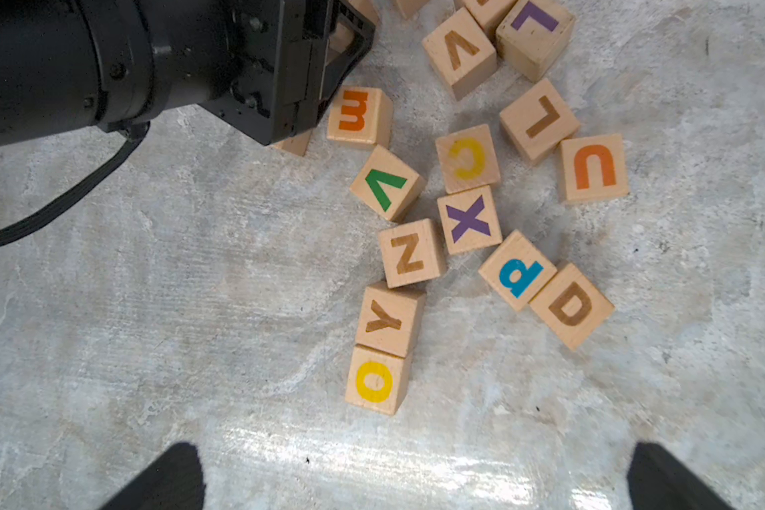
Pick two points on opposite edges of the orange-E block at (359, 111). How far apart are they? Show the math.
Physical span ≈ 3.0 cm
Endpoints: (358, 143), (361, 87)
Apparent span = √((361 - 358)² + (143 - 87)²) = 56 px
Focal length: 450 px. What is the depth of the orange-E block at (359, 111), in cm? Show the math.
Distance from the camera = focal length × physical span / apparent span = 450 × 3.0 / 56 = 24.1 cm
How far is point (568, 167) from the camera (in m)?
0.229
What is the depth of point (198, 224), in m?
0.300
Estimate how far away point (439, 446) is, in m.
0.263
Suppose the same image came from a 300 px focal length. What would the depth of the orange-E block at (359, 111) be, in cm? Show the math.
Distance from the camera = focal length × physical span / apparent span = 300 × 3.0 / 56 = 16.1 cm
